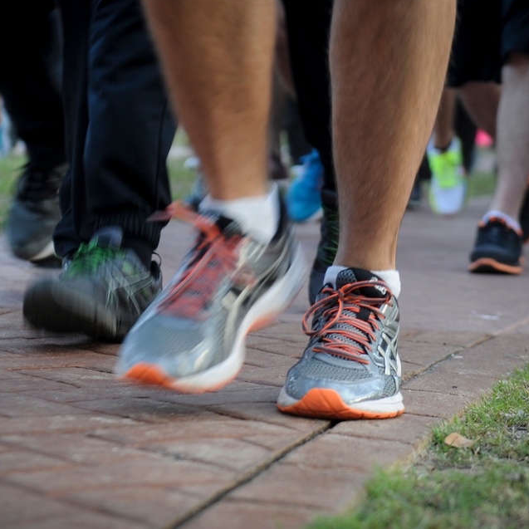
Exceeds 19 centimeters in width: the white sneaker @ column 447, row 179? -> No
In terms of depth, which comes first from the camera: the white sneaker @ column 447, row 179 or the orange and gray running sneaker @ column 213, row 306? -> orange and gray running sneaker
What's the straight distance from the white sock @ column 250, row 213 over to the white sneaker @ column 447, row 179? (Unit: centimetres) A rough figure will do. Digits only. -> 239
